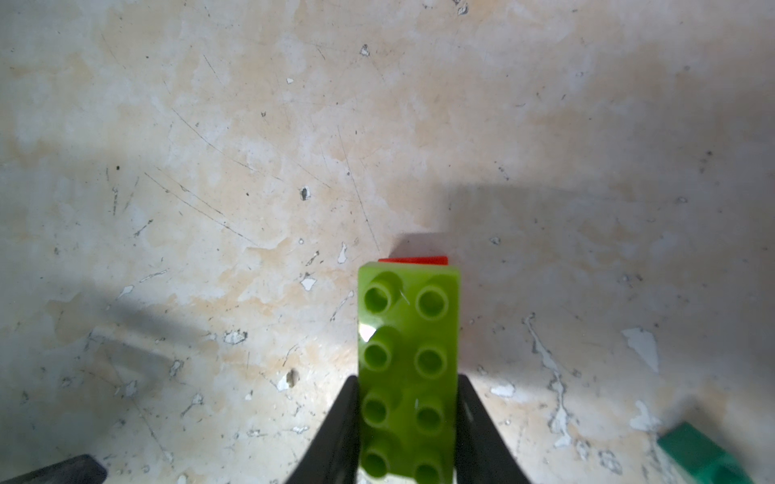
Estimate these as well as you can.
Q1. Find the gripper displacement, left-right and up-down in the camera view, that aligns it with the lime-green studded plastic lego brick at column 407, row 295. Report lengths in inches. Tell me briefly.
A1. 0.1 inches right and 1.5 inches up, then it's aligned.

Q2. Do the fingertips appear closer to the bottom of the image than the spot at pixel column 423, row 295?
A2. Yes.

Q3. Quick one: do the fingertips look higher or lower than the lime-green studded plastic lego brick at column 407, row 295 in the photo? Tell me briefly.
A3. In the photo, the fingertips appear lower than the lime-green studded plastic lego brick at column 407, row 295.

